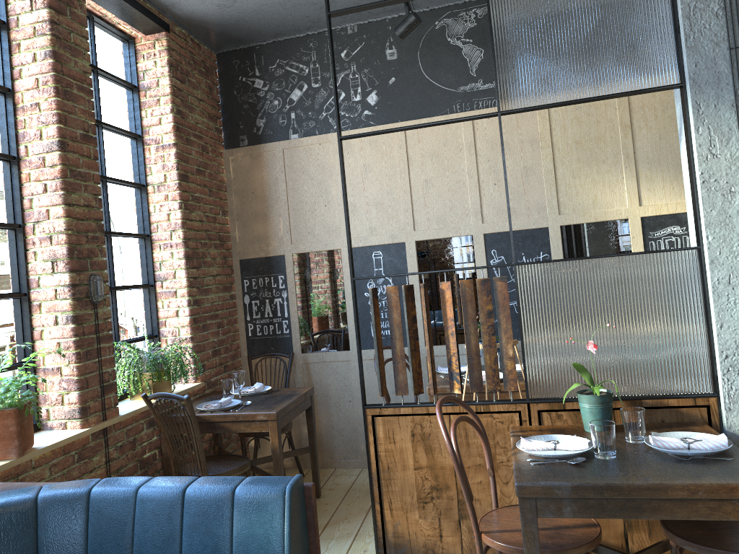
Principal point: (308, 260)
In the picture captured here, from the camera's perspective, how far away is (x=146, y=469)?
11.7ft

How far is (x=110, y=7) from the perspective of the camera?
388 centimetres

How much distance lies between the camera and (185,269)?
428cm

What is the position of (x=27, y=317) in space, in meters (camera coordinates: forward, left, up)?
(3.15, 1.40, -0.28)

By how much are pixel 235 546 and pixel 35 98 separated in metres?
2.37

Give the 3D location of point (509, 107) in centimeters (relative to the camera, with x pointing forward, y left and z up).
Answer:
(279, -88, 67)

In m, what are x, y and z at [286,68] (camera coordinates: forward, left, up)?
(4.93, 0.18, 1.49)

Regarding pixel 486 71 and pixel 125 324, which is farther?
pixel 486 71

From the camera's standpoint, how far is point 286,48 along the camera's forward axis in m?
4.93

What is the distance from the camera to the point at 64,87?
3.20 metres

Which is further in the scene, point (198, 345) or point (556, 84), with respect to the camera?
point (198, 345)

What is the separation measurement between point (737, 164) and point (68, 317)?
9.78 ft

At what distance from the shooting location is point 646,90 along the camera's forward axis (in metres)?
2.61

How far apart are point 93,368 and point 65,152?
1.09m

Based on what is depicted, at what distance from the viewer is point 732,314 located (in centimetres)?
249

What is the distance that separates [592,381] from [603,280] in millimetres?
431

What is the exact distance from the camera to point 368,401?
472cm

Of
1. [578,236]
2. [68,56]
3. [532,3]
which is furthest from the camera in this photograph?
[578,236]

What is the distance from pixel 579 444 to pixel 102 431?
7.32ft

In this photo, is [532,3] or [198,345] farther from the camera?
[198,345]

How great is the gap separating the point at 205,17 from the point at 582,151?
9.04 feet

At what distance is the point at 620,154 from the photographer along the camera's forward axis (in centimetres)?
425

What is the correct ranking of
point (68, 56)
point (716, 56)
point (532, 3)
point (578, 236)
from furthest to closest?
1. point (578, 236)
2. point (68, 56)
3. point (532, 3)
4. point (716, 56)
